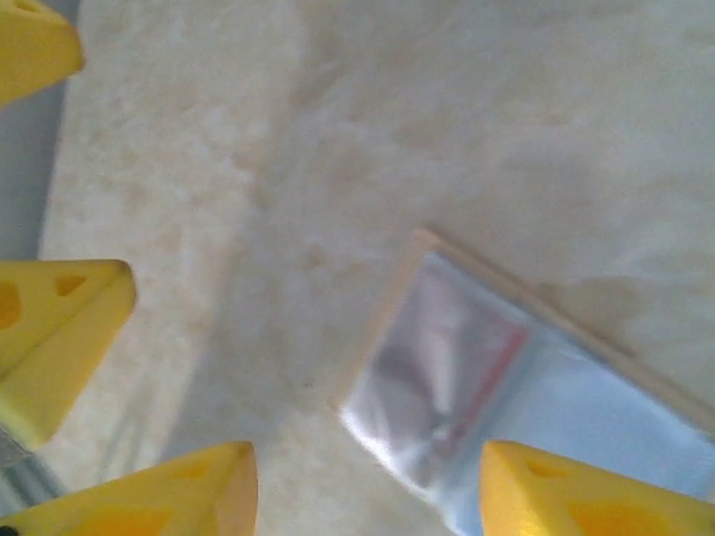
Q: Would you say pixel (248, 149) lies more than 70 cm from where the camera is?
A: no
Q: Taking pixel (600, 457) as the closer one, how much farther is pixel (199, 124)?
A: around 18.1 cm
Q: Is the gap between the camera and pixel (230, 246) smaller than 51 cm?
A: yes
Q: what depth is pixel (258, 443) at
A: around 33.2 cm
